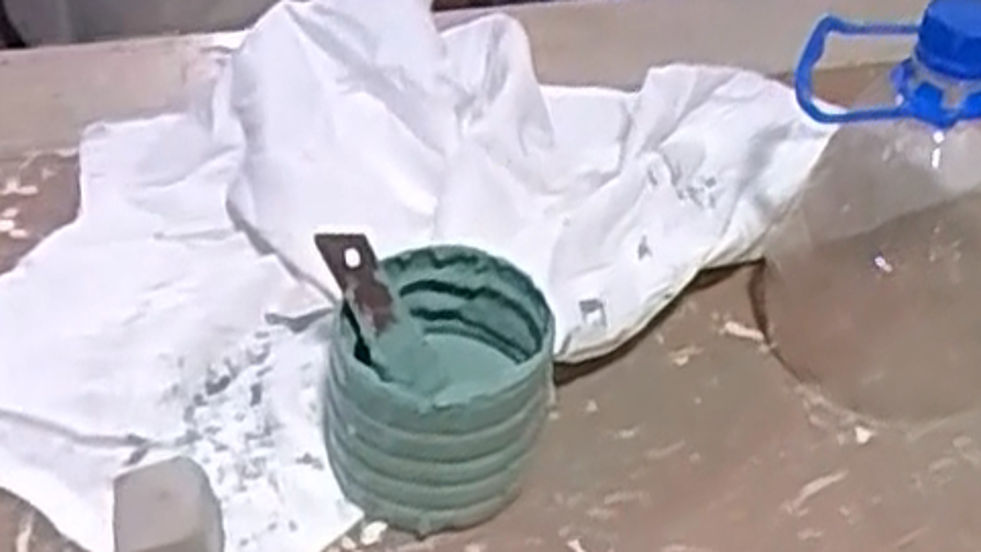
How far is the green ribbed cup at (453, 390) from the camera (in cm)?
42.4
